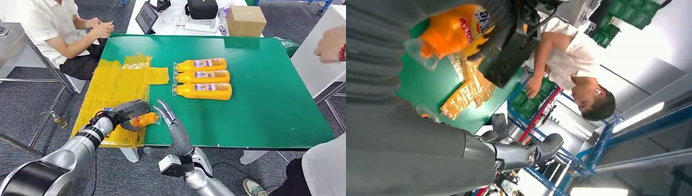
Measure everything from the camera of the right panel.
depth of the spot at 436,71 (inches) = 17
